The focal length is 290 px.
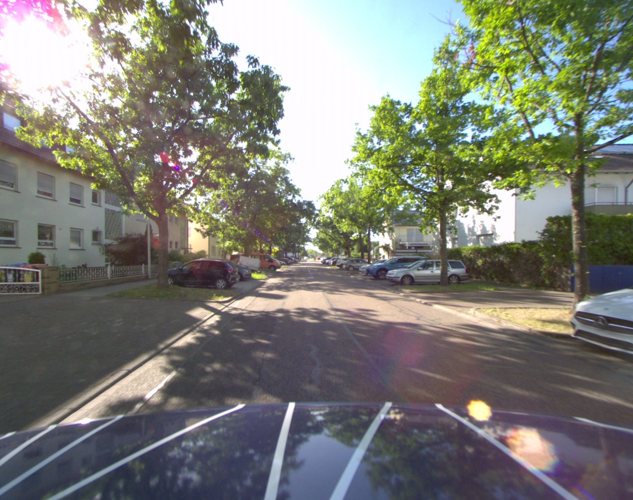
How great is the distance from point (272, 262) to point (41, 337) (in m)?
27.4

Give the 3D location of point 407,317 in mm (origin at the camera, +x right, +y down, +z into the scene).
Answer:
(2620, 1989, 8609)

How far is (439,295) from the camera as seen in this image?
513 inches

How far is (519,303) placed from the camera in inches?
424

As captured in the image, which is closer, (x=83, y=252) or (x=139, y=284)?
(x=139, y=284)

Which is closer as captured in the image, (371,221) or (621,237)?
(621,237)

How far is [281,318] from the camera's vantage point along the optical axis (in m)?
7.96

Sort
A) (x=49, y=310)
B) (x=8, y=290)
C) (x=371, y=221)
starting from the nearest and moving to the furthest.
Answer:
(x=49, y=310) → (x=8, y=290) → (x=371, y=221)

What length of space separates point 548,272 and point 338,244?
118 feet

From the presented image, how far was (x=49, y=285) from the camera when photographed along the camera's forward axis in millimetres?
9477

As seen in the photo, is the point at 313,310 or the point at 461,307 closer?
the point at 313,310

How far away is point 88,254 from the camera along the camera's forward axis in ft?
57.7

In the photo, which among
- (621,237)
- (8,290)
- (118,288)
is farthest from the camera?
(621,237)

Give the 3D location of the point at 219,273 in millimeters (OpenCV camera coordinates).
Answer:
(-4793, 1133, 13475)

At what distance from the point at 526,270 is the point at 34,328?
18644mm

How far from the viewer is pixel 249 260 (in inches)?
1114

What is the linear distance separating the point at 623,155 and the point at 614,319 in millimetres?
26770

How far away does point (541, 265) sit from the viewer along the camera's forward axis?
14.3 m

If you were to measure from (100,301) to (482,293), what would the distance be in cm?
1532

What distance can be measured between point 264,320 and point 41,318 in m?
5.75

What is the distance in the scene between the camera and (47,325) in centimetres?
623

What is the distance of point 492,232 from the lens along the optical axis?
21723 millimetres

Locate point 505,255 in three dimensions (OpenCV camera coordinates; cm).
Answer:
(976, 33, 1586)
